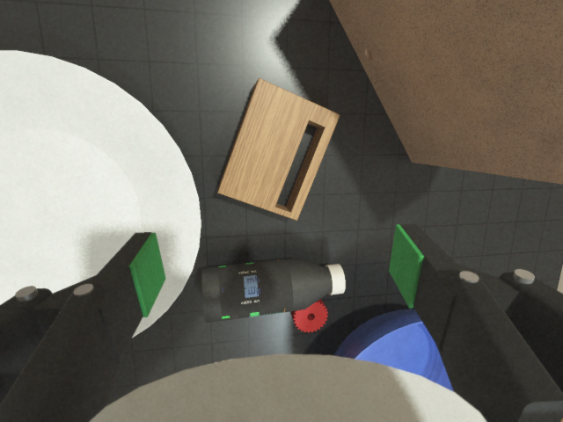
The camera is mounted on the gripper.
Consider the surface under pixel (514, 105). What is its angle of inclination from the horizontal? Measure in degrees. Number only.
90

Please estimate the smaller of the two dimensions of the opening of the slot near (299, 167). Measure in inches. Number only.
0.6

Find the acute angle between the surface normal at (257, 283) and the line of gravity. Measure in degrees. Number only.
37

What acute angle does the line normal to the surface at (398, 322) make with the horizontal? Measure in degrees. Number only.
10

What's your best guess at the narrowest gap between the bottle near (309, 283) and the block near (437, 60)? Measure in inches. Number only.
5.2

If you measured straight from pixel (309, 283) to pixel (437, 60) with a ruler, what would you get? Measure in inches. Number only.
8.1

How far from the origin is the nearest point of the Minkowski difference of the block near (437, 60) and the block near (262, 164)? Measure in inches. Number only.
2.0

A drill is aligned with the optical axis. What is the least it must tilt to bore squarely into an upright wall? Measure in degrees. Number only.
73

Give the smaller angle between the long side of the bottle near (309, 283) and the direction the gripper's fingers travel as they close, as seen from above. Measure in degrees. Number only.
1

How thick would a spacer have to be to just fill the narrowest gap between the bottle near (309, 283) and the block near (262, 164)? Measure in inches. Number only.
1.6

